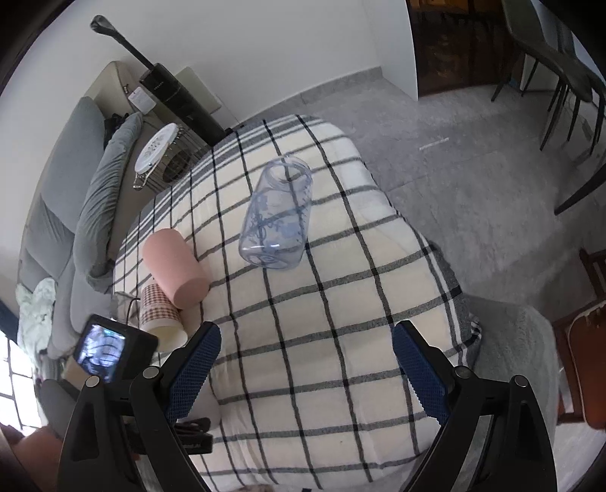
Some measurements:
**Is distance camera to the spot at (x=233, y=113) smaller than 200 centimeters?**
yes

**What's the 3D distance the spot at (x=211, y=309) to the spot at (x=366, y=387)?**
21.4 centimeters

**Which one is deeper in the image, the pink cup or the spot at (x=400, y=337)? Don't guess: give 'unknown' if it isn't shown.**
the pink cup

